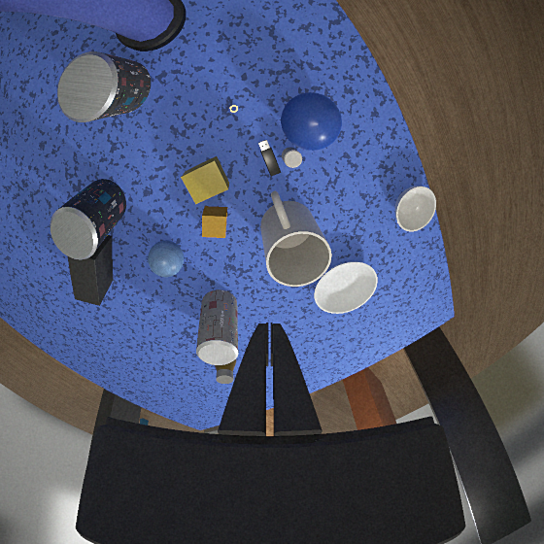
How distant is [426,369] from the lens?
1109 mm

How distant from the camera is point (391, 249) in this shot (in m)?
0.451

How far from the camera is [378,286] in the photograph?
1.656 ft

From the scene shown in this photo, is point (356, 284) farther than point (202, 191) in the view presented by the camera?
Yes

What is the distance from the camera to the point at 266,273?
45.4cm

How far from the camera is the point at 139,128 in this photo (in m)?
0.284

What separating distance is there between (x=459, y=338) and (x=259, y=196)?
2776 millimetres

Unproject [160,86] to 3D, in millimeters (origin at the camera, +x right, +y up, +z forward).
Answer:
(-142, 236, 255)

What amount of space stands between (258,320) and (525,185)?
204.5cm

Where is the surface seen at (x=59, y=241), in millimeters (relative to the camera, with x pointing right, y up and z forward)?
(-263, 38, 250)

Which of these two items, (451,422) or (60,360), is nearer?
(60,360)

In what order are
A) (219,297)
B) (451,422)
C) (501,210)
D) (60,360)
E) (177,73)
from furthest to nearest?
(501,210) > (451,422) > (60,360) > (219,297) > (177,73)

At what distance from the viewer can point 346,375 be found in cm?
71.7

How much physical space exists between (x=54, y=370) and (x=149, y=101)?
2784 millimetres

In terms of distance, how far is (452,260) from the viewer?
1492 mm

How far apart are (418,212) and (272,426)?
1.628m

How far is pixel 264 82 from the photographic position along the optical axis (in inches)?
10.66

